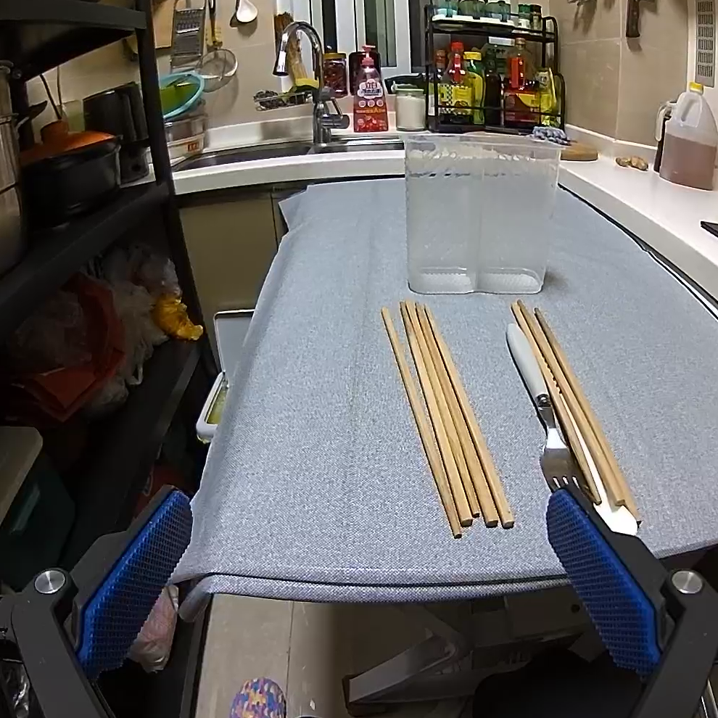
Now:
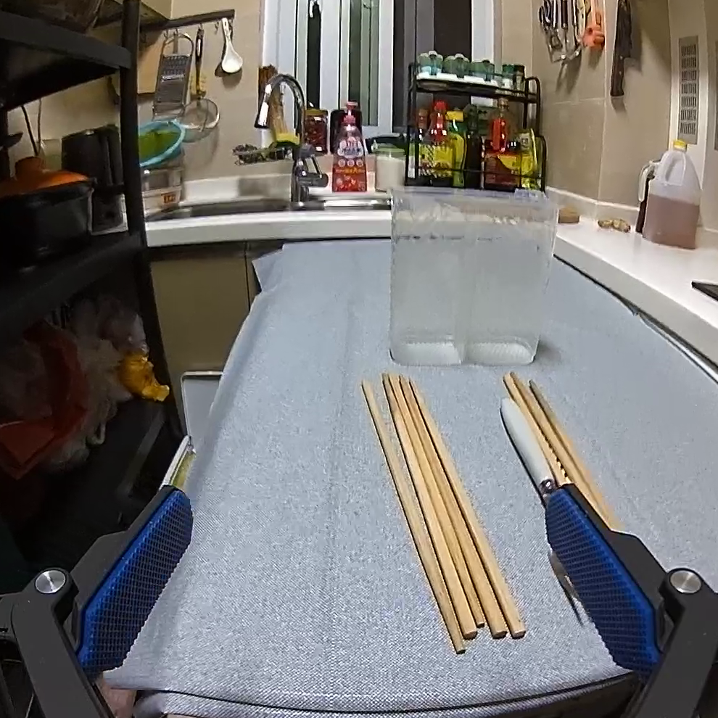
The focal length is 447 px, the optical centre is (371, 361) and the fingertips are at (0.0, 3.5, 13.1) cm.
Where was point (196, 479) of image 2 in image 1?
[234, 402]
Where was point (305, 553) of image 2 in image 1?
[330, 454]
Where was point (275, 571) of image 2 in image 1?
[303, 470]
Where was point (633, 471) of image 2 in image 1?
[626, 391]
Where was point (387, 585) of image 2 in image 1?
[398, 480]
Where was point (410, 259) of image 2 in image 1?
[424, 196]
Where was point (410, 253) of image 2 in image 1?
[424, 190]
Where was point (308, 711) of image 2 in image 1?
[329, 584]
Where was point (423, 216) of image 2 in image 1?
[436, 155]
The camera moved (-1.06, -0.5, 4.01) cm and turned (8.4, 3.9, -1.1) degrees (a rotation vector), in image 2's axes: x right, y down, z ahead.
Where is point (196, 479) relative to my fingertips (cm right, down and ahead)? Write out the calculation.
Same point in image 1: (234, 402)
Lens distortion: too large to triangulate
Estimated depth: about 26.5 cm
Right of the camera: about -11.2 cm
Down from the camera: about 7.6 cm
Offset = (right, down, depth) - fingertips = (-11.2, 7.6, 26.5) - (0.0, 3.5, 13.1) = (-11.2, 4.1, 13.4) cm
If I closed now, would that point be between the fingertips? no
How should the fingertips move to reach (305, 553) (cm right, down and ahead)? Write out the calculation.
Same point in image 1: (330, 454)
Lens distortion: too large to triangulate
Estimated depth: about 21.4 cm
Right of the camera: about -3.4 cm
Down from the camera: about 9.9 cm
Offset = (right, down, depth) - fingertips = (-3.4, 9.9, 21.4) - (0.0, 3.5, 13.1) = (-3.4, 6.4, 8.3) cm
If I closed now, would that point be between the fingertips? no
